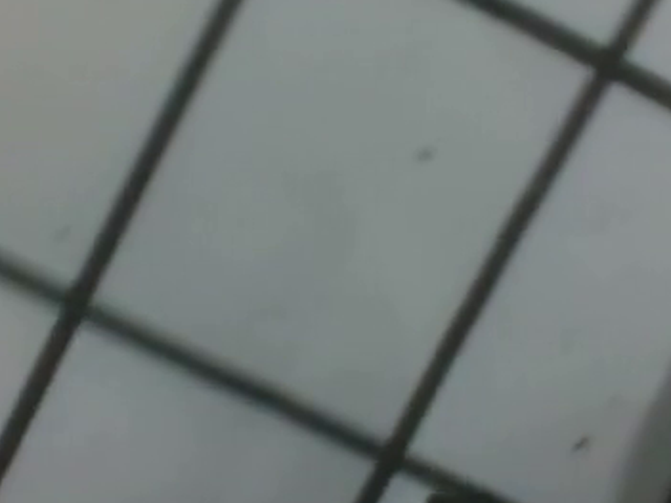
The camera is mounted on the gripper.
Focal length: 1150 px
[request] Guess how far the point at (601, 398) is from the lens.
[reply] 12.8 cm
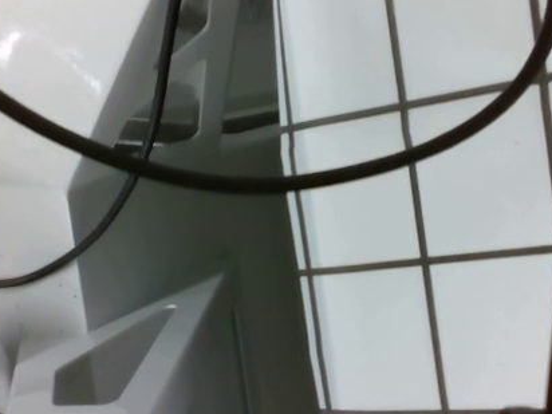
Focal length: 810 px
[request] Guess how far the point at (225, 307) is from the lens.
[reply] 52.1 cm
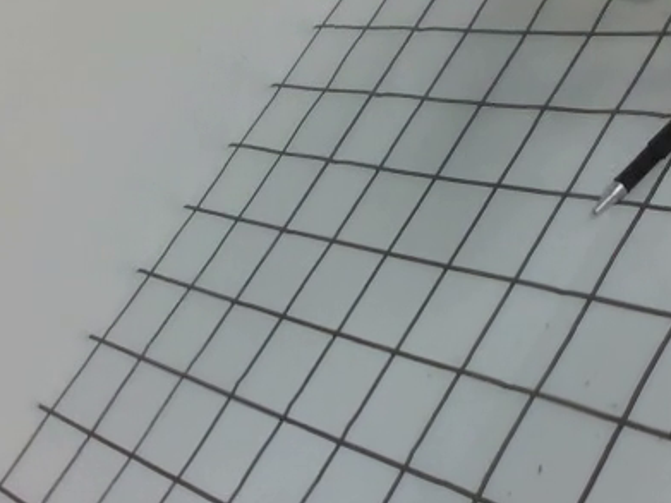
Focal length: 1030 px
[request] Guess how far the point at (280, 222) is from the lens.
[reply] 57.6 cm
